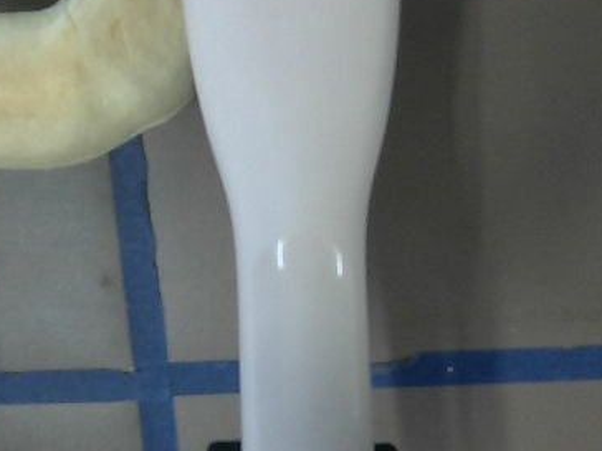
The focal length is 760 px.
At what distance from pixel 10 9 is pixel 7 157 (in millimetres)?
46

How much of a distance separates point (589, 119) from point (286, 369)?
0.108 m

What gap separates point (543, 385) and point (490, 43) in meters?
0.091

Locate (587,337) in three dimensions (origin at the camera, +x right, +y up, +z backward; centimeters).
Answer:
(7.5, -2.9, -20.5)

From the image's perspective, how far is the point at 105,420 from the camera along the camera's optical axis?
0.694 feet

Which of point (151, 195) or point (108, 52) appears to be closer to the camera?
point (108, 52)

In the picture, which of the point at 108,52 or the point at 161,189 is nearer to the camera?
the point at 108,52

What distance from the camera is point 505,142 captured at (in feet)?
0.630

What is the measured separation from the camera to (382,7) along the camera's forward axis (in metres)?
0.125

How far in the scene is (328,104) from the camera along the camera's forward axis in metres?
0.122

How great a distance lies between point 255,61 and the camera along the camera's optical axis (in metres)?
0.119

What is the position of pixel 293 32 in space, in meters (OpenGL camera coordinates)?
(-0.001, 0.030, -0.118)

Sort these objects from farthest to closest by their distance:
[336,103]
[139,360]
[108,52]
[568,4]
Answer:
[139,360] → [568,4] → [108,52] → [336,103]

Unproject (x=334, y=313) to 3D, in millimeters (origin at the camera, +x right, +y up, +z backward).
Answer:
(6, -15, -128)

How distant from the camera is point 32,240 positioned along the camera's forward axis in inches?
7.80

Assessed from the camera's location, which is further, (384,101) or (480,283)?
(480,283)

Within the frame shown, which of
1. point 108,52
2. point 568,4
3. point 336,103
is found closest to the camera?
point 336,103

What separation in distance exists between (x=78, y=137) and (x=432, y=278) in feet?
0.319

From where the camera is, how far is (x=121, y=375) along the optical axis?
0.681 feet

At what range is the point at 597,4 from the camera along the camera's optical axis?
0.184 meters

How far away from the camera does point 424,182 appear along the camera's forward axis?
195 mm

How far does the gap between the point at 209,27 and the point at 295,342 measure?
54mm

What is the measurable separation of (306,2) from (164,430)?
13.8 centimetres
